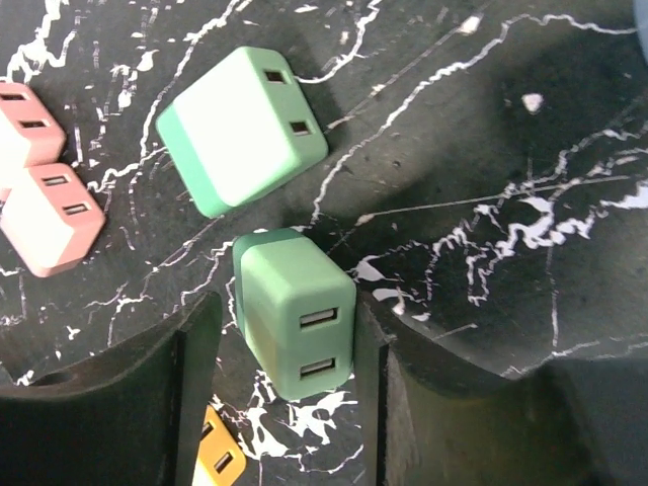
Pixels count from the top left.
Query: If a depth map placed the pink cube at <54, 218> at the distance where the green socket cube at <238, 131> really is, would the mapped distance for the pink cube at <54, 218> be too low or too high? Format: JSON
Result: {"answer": "too low"}
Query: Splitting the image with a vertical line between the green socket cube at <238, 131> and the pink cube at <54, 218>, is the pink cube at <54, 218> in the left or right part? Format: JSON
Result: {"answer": "left"}
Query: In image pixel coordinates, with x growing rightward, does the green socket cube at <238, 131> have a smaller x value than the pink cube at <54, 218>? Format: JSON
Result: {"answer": "no"}
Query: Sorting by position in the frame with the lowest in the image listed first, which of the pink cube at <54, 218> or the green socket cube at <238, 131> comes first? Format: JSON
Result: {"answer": "the pink cube"}
